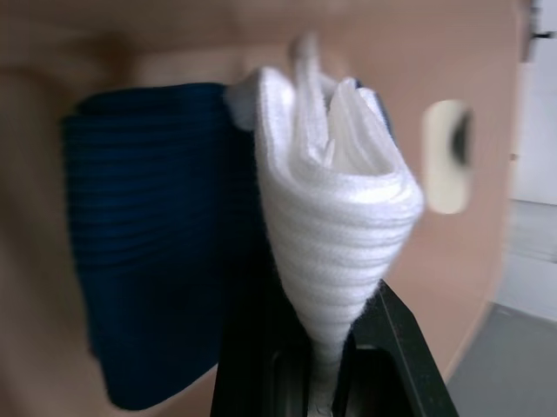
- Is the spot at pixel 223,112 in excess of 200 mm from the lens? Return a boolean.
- False
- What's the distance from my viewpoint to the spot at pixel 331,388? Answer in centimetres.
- About 6.2 cm.
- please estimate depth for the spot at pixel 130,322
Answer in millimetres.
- About 82 mm.
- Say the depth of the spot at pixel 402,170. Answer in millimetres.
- About 60 mm.
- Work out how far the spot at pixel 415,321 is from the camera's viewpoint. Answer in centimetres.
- About 6.3 cm.
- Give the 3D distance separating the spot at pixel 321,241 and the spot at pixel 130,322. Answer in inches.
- About 2.2 in.
